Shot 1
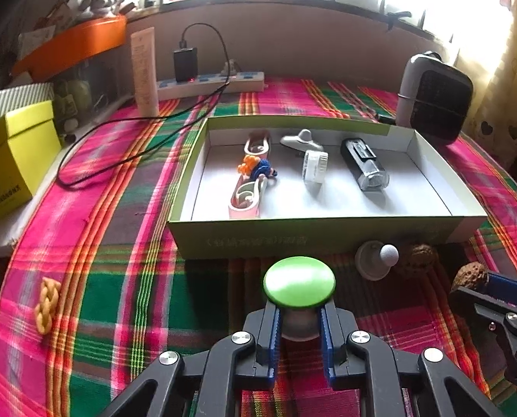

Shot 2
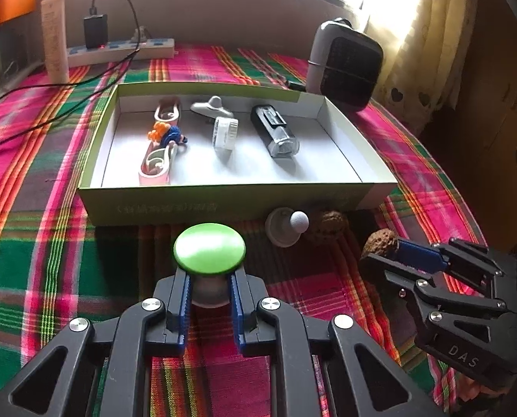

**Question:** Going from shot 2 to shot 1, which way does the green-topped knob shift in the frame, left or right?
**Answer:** right

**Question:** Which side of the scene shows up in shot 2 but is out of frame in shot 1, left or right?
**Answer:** right

